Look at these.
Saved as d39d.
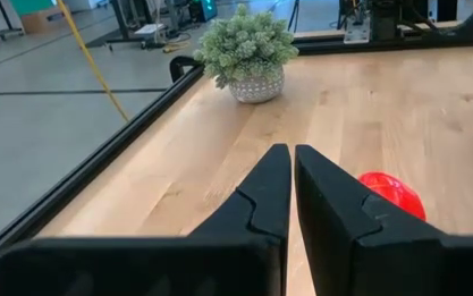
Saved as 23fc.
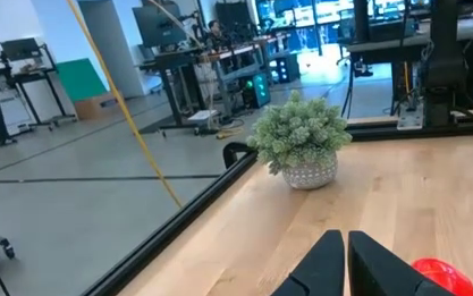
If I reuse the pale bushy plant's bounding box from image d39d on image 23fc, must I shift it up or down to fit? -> down
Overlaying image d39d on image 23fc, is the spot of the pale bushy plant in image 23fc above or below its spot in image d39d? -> below
